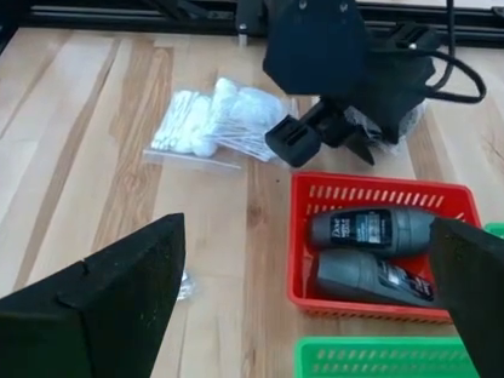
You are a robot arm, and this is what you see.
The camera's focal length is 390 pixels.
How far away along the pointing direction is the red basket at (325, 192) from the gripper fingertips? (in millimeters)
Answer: ~217 millimeters
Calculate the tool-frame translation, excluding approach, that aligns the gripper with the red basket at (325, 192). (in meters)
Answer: Right by 0.036 meters and down by 0.090 meters
